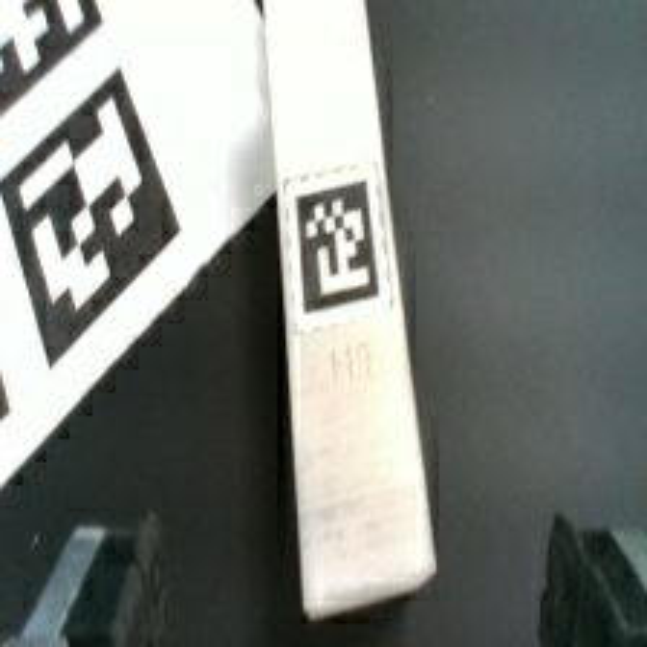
[INFO] distance from the marker board at (88, 203) to point (440, 116): 0.13 metres
[INFO] point (388, 330) range from camera: 0.12 metres
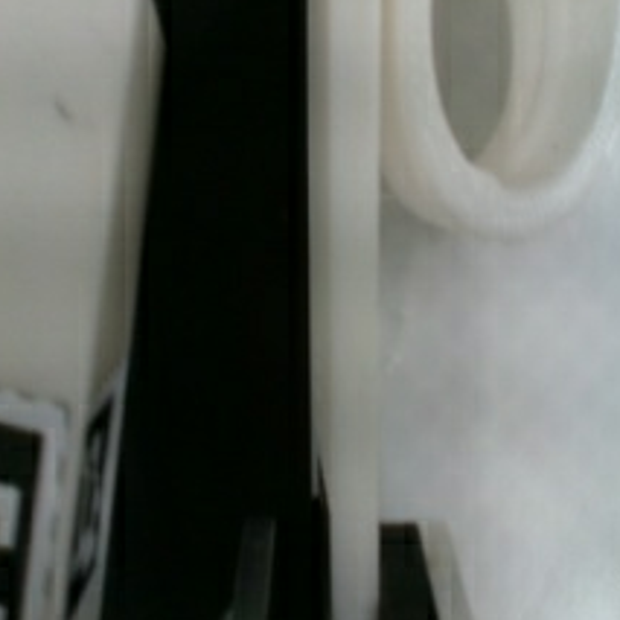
[INFO] distance from point (248, 190) to the white tagged block at (30, 510): 0.05 metres
[INFO] point (68, 513) range from camera: 0.07 metres
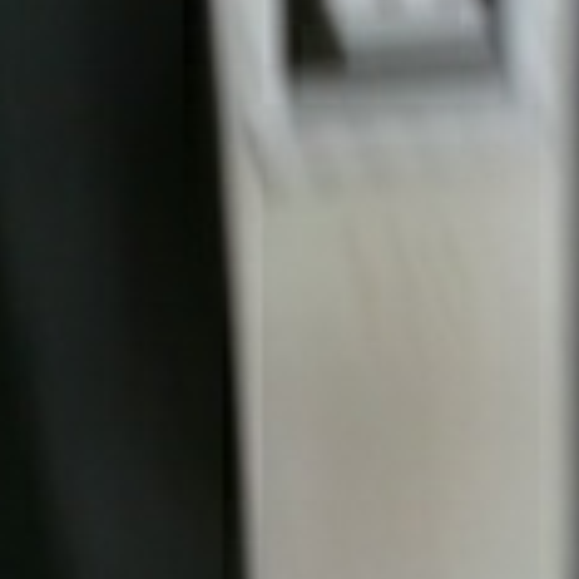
[INFO] distance from point (22, 373) to the white square-section tagged block leg at (383, 353): 0.05 metres
[INFO] the white square-section tagged block leg at (383, 353) range from camera: 0.07 metres
